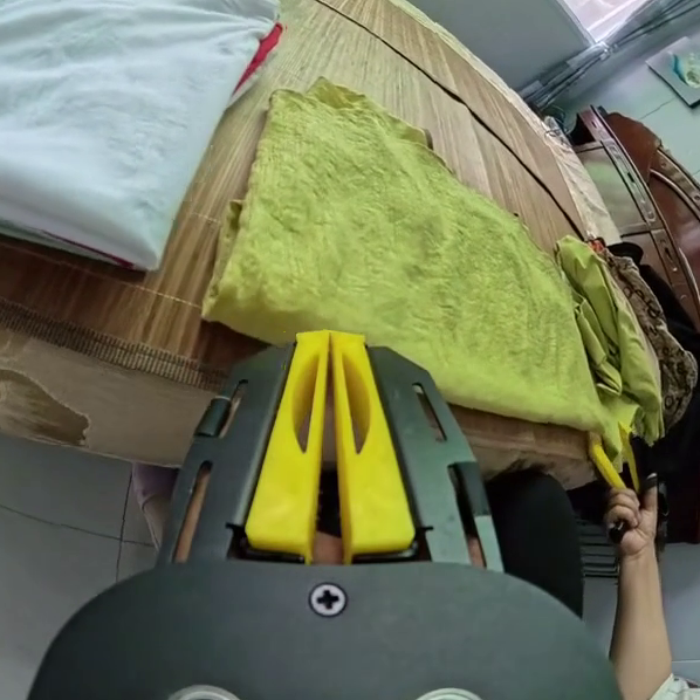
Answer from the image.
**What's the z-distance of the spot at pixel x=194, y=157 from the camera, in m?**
Around 0.177 m

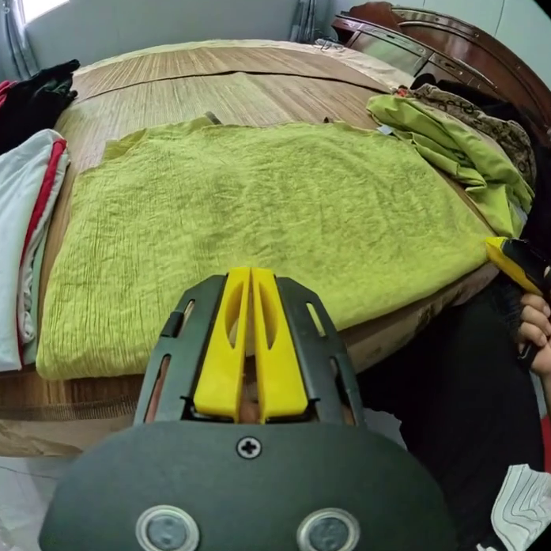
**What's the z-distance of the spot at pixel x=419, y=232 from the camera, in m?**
Around 0.295 m

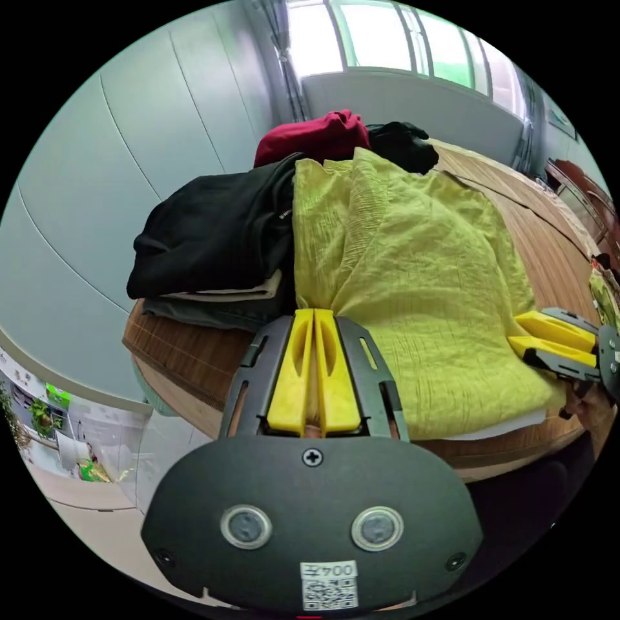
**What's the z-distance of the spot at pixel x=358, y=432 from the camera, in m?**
Around 0.061 m

